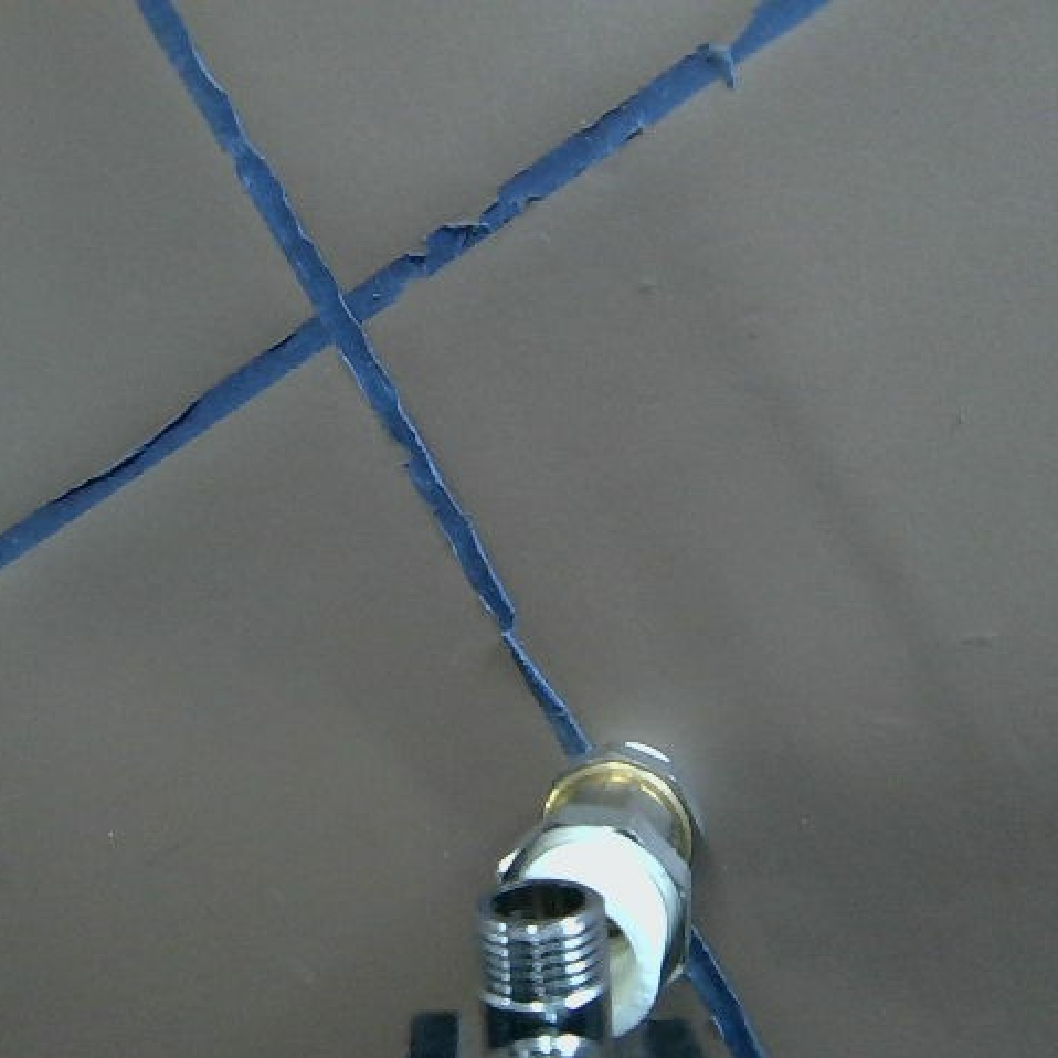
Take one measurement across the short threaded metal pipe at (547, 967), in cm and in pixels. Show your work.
True size ~ 2.1 cm
Edge pixels: (483, 969), (607, 966)
Size in pixels = sqrt((607 - 483)**2 + (969 - 966)**2) = 124 px
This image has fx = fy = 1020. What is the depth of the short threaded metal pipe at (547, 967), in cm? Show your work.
Distance from the camera = focal length * true size / size in pixels = 1020 * 2.1 / 124 = 17.3 cm
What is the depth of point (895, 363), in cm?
26.2
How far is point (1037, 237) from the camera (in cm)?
25.1
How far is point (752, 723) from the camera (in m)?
0.278
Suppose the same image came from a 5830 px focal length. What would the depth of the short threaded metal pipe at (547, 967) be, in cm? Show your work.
Distance from the camera = focal length * true size / size in pixels = 5830 * 2.1 / 124 = 98.7 cm
